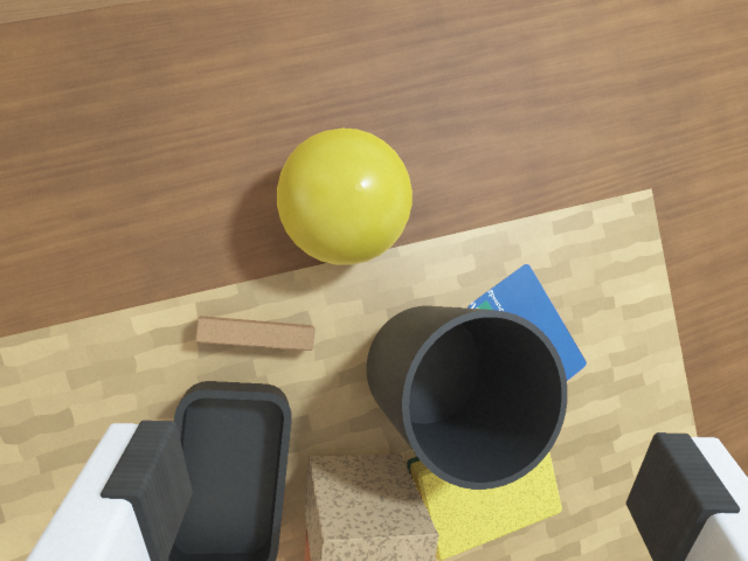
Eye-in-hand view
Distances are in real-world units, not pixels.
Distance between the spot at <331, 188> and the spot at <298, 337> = 9.5 centimetres
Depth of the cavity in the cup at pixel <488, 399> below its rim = 8.5 centimetres
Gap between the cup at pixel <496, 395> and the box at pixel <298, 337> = 3.6 centimetres
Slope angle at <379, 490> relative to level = 77°
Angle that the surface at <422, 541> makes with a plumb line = 78°
